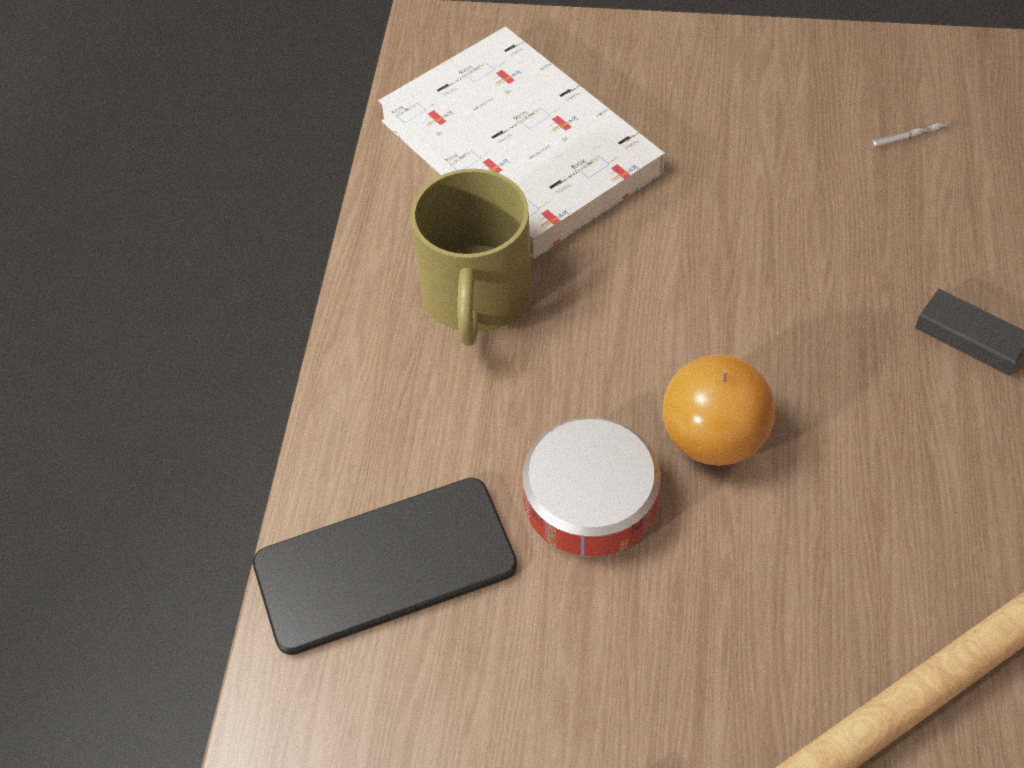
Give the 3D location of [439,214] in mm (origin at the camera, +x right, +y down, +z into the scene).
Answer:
(-50, -117, 936)

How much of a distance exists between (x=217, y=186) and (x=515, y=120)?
3.668 feet

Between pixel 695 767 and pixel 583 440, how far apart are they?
207 mm

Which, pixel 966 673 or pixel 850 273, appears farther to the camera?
pixel 850 273

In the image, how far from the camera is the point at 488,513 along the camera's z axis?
846 mm

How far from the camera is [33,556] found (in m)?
1.694

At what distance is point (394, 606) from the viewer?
0.812 meters

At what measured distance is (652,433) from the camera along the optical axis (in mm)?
885

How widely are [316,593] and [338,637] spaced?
0.031m

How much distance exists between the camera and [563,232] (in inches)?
38.55

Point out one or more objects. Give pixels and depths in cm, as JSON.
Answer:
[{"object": "phone", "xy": [382, 565], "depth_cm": 82.8}, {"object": "book", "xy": [524, 134], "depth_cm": 101.2}]

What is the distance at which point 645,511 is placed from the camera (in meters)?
0.816

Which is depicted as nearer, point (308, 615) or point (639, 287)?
point (308, 615)

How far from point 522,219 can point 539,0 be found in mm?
1440

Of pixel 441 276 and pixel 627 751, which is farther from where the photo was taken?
pixel 441 276

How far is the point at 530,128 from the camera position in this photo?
1.015m

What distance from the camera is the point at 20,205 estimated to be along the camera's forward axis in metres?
2.033

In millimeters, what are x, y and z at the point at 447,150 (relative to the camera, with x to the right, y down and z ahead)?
(-48, -174, 1006)
